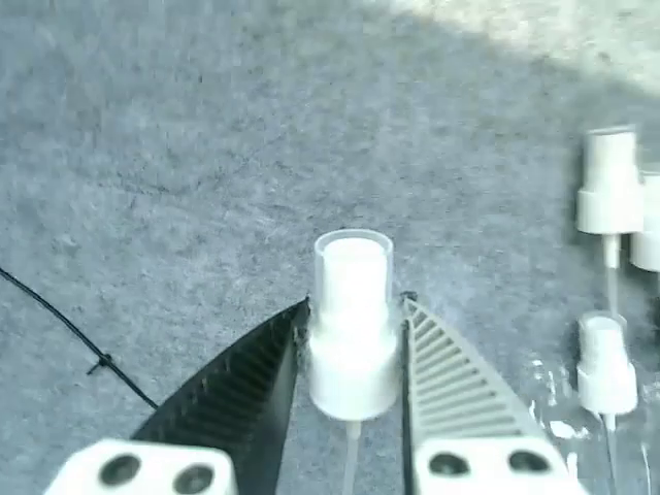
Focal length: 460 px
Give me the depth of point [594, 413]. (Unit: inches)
8.4
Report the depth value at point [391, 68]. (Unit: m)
0.179
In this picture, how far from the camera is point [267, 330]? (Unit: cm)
12.3
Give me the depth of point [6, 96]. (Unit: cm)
19.5
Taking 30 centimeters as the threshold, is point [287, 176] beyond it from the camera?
No
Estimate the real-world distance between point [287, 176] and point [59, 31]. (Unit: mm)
107
